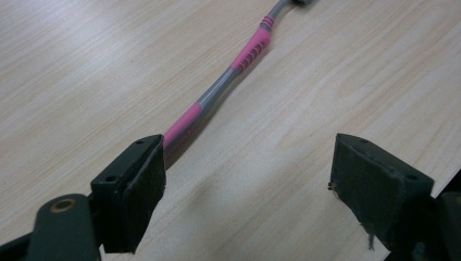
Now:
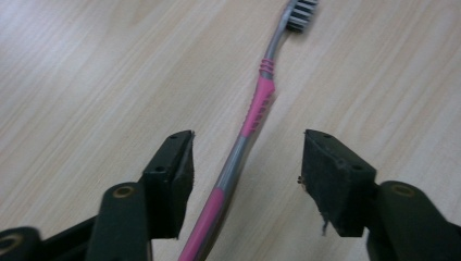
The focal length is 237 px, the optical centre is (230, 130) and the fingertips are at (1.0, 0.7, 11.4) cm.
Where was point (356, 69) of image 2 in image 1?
[347, 39]
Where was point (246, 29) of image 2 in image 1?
out of view
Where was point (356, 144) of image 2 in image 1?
[332, 95]
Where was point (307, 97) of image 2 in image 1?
[297, 54]
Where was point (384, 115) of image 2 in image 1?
[364, 78]
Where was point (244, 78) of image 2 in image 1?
[246, 32]
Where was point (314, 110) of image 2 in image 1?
[301, 65]
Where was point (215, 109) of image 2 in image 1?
[214, 51]
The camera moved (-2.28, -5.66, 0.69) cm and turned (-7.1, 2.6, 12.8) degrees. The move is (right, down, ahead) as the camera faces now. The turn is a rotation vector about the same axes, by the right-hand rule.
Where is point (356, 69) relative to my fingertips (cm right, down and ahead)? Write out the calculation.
Same point in image 1: (347, 39)
Lens distortion: small
Corrected for the turn = (347, 39) rotated by (7.1, -2.6, -12.8) degrees = (314, -18)
Parallax in y = -18 − 69 = -87 px
Pixels from centre = -18 − 130 = -148 px
Depth = (focal length × move down − pixels from centre × move ahead) ÷ parallax = (237 × (-5.66) − (-148) × 0.69) ÷ (-87) = (-1341.42 − (-102.12)) ÷ (-87) = -1239.3 ÷ (-87) = 14.2 cm
Right of the camera = (x − centre x) × depth ÷ focal length = (356 − 230) × 14.2 ÷ 237 = 7.5 cm
Down from the camera = (y − centre y) × depth ÷ focal length = (69 − 130) × 14.2 ÷ 237 = -3.7 cm
Offset = (right, down, depth) − fingertips = (7.5, -3.7, 14.2) − (1.0, 0.7, 11.4) = (6.5, -4.4, 2.8) cm
Would the fingertips close on that exact spot? no
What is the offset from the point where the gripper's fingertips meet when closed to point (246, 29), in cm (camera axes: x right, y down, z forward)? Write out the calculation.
Same point in image 1: out of view, so can't triangulate
Estimated depth ≈ 16.1 cm
Right of the camera = (x − centre x) × depth ÷ focal length = (246 − 230) × 16.1 ÷ 237 = 1.1 cm
Down from the camera = (y − centre y) × depth ÷ focal length = (29 − 130) × 16.1 ÷ 237 = -6.9 cm
Offset = (right, down, depth) − fingertips = (1.1, -6.9, 16.1) − (1.0, 0.7, 11.4) = (0.1, -7.6, 4.7) cm
Would the fingertips close on that exact spot? no
